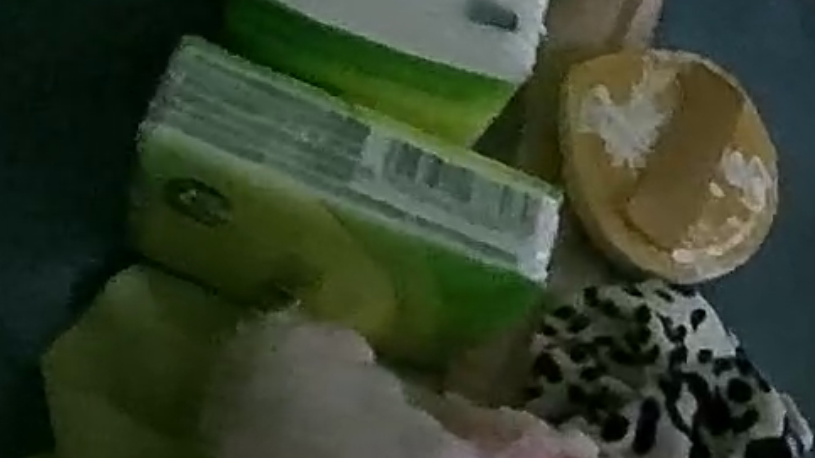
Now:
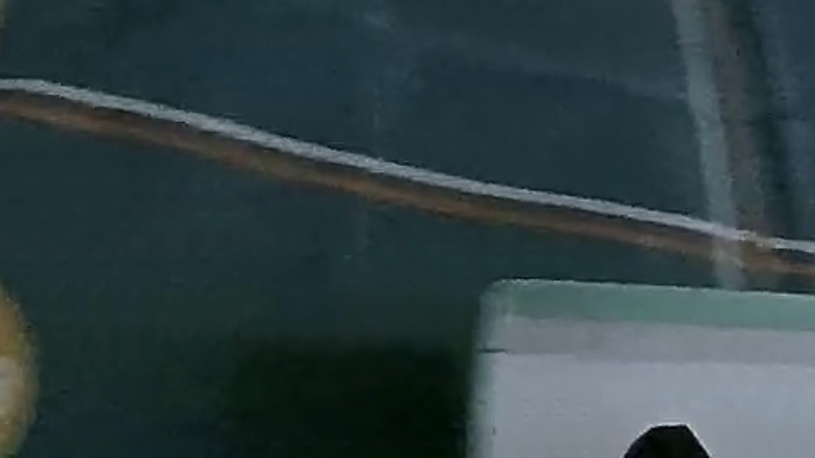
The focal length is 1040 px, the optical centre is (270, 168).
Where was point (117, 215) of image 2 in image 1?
[804, 57]
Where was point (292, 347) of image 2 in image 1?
out of view
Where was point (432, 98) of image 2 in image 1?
out of view
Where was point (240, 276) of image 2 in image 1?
out of view
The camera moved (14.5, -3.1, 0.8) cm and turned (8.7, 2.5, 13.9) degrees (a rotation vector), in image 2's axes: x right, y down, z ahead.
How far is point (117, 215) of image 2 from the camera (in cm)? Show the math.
In image 1: (804, 57)
Lens distortion: too large to triangulate
Depth ~ 22.5 cm
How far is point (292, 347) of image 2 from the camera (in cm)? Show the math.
In image 1: out of view, so can't triangulate
Depth ~ 21.4 cm
